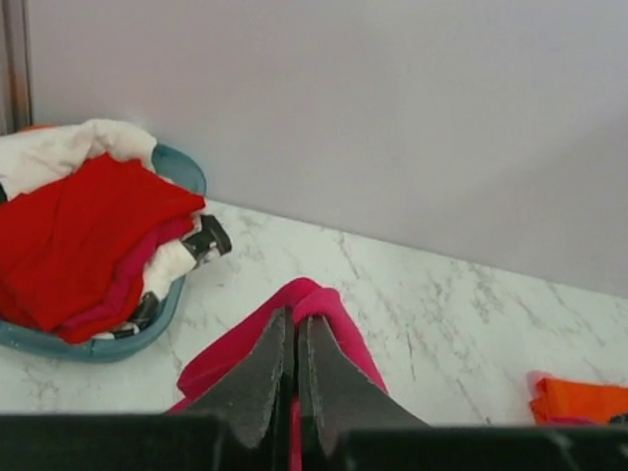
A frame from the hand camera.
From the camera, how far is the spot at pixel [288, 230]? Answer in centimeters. Approx. 89.9 centimetres
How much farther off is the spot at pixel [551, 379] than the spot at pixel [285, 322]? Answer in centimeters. Approx. 66.2 centimetres
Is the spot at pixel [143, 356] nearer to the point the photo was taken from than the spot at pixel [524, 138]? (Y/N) Y
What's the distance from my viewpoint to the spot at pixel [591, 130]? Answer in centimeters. Approx. 79.2 centimetres
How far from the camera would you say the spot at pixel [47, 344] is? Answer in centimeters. Approx. 55.7 centimetres
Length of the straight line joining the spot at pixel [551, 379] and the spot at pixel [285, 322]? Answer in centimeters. Approx. 77.6 centimetres
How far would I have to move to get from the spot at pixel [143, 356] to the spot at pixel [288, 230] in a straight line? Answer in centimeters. Approx. 33.0 centimetres
